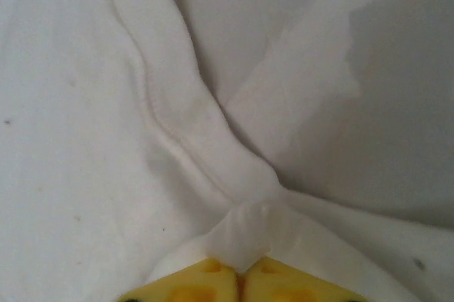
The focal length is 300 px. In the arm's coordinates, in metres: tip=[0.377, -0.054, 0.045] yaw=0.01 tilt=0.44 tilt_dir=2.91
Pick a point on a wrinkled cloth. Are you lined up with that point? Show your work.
Wrinkled cloth: pixel (86, 129)
Going straight down, the gripper lands at: (265, 233)
Offset right in the image ≈ -0.097 m
Offset up in the image ≈ 0.027 m
Image right, in the arm's axes = (cos(yaw), sin(yaw)) = (cos(0.01), sin(0.01)) = (1.000, 0.010)
Image up, in the arm's axes = (-sin(yaw), cos(yaw)) = (-0.010, 1.000)
Move = offset right * image right + offset up * image up = -0.097 * (1.000, 0.010) + 0.027 * (-0.010, 1.000) = (-0.097, 0.026) m
Goal = tip + move = (0.377, -0.054) + (-0.097, 0.026) = (0.280, -0.028) m
Distance to move = sqrt((-0.097)^2 + 0.026^2) = 0.100 m
Lined up (within 0.02 m)? 0.100 >= 0.02, so no
